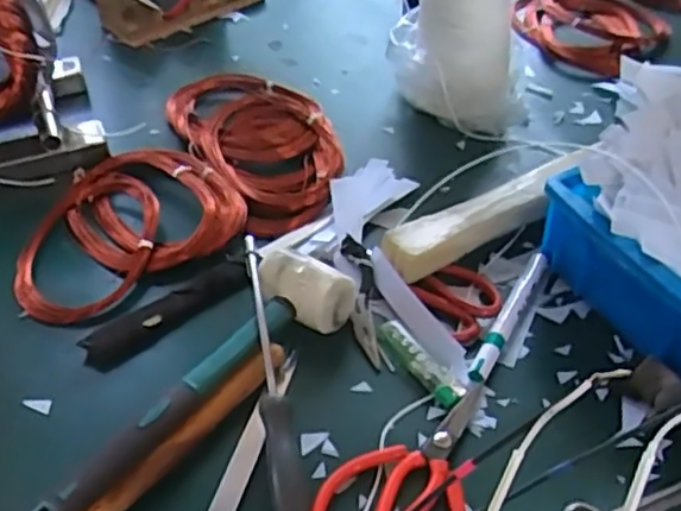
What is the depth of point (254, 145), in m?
0.716
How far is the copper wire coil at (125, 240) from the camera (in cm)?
65.8
